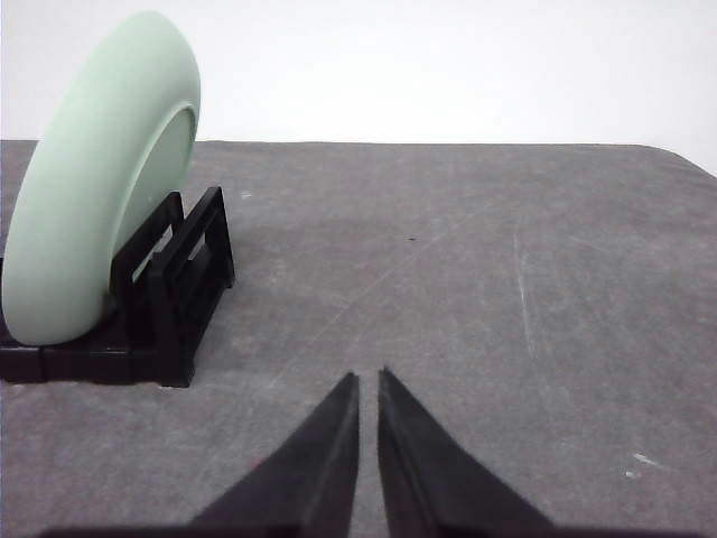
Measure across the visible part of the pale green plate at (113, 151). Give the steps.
True span ≈ 17.2 cm
Opposite edges: (12, 334), (182, 37)
Span in pixels = √((182 − 12)² + (334 − 37)²) = 342 px
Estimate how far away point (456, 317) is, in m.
0.357
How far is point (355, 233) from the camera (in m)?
0.467
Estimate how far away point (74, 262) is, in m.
0.229
